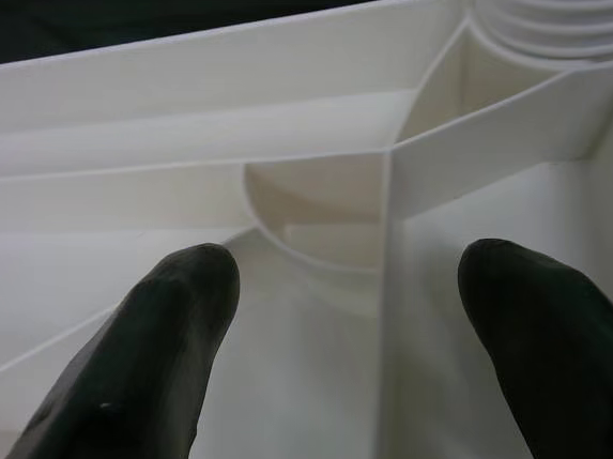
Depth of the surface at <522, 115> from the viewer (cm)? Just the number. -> 10.4
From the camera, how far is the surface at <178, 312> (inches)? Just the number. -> 2.7
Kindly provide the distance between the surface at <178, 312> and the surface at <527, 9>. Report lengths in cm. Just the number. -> 9.2
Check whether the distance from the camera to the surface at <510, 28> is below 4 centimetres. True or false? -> false
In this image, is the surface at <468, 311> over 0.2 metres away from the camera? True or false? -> false
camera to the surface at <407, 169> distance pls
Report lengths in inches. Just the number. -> 4.6
